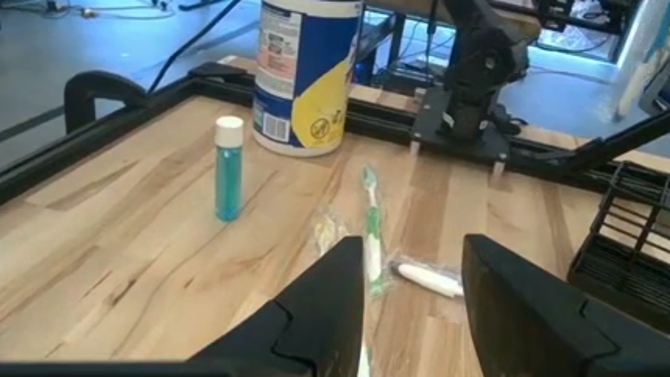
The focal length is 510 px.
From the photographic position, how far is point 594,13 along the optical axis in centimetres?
177.5

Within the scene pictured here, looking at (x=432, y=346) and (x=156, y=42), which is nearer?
(x=432, y=346)

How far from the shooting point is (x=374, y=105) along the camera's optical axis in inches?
27.81

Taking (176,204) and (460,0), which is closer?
(176,204)

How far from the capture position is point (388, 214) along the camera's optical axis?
19.87 inches

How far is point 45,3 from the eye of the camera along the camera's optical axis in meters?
3.793

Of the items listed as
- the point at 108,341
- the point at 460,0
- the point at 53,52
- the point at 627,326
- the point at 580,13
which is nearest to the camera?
the point at 627,326

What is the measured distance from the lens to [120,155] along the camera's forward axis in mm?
533

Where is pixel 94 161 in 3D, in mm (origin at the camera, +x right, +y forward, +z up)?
(-237, 515, 28)

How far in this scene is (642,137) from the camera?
0.562 metres

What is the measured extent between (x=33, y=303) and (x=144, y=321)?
0.075 meters

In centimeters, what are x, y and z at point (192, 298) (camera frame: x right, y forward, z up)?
(-10.2, 37.8, -7.9)

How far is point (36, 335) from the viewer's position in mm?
335

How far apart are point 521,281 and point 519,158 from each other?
1.896ft

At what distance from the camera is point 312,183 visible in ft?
1.757

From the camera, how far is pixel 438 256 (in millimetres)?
457

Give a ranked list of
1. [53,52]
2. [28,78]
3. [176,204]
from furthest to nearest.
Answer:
[53,52], [28,78], [176,204]

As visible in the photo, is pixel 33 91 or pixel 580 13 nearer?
pixel 580 13

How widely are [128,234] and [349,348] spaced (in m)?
0.388

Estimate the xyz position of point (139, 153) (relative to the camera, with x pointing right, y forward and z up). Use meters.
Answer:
(-0.203, 0.542, 0.038)

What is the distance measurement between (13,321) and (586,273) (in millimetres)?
434

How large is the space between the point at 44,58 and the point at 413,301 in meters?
3.262
